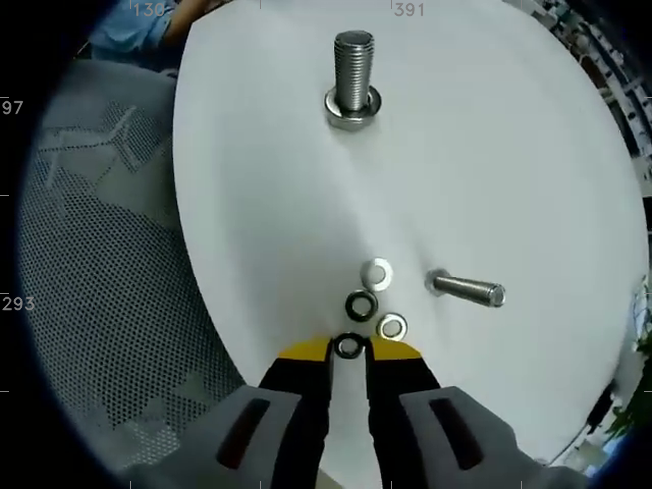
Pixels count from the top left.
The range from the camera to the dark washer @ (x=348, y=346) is 12.2 cm.
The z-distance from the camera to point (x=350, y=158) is 13.0 cm.
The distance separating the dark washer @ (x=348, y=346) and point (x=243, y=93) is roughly 21.2 cm.
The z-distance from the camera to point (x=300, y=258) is 12.6 cm.
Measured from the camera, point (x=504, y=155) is 12.9 cm away.
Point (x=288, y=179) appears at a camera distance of 13.0 cm.
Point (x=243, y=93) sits 13.6 cm from the camera.
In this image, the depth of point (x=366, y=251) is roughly 12.6 cm.
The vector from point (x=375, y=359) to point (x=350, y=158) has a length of 11.5 cm.
